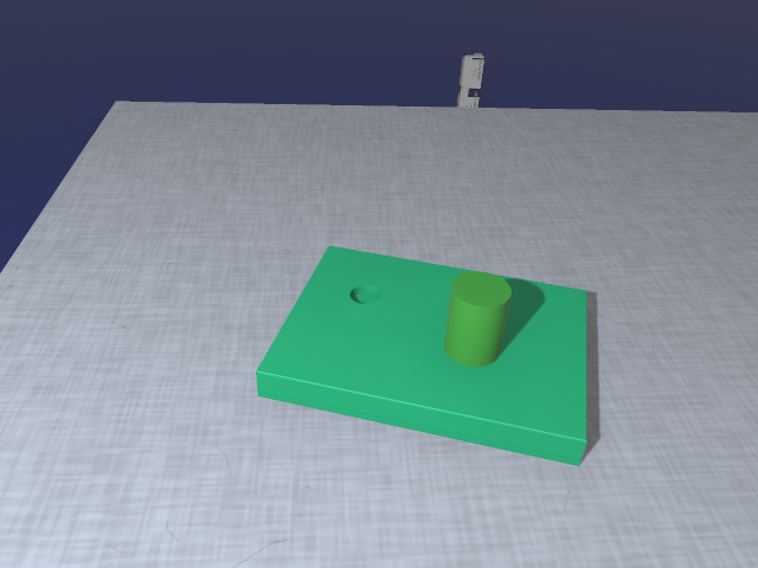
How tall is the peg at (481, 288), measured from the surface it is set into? Approx. 5 centimeters
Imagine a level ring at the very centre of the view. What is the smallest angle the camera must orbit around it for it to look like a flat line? Approx. 36°
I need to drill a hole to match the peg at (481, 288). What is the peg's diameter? Approx. 4 centimeters
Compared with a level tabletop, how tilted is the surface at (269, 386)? Approx. 90°
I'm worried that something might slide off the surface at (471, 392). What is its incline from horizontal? Approx. 0°
